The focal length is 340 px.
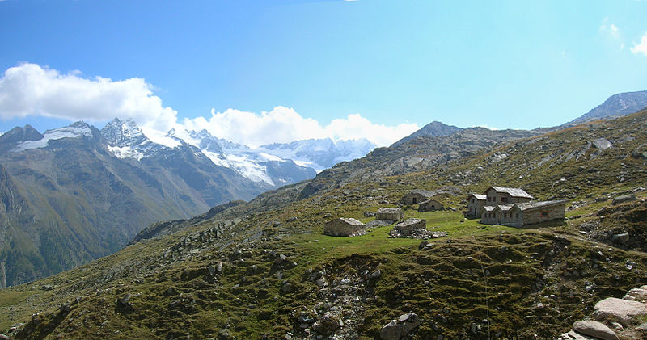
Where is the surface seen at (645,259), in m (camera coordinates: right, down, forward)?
(24.45, 6.81, 25.83)

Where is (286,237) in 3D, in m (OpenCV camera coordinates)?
(-5.86, 10.69, 54.22)

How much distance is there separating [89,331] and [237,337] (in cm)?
1579

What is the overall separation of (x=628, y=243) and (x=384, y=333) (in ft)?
75.9

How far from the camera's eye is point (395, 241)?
40938mm

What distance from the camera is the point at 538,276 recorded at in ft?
88.6

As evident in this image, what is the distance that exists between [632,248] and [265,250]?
122ft

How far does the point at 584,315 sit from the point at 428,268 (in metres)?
11.4

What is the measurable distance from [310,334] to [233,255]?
19.8 meters

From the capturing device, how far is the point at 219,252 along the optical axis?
5362 centimetres

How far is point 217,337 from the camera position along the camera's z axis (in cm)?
2988

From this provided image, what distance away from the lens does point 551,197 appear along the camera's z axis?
7025 centimetres

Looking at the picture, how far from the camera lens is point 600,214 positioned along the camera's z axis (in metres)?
37.3

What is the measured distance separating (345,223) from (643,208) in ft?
111

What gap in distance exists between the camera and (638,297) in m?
21.8

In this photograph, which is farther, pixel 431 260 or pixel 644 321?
pixel 431 260

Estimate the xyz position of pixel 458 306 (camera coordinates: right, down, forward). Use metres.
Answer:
(10.25, 10.34, 25.77)

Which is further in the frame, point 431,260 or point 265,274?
point 265,274

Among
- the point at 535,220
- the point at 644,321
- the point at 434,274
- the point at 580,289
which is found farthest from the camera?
the point at 535,220

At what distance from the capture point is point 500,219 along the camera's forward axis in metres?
49.7

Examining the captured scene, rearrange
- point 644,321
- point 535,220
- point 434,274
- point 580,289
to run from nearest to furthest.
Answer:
point 644,321 < point 580,289 < point 434,274 < point 535,220

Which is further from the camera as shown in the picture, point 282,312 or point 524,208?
point 524,208

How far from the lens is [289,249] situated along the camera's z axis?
43281mm
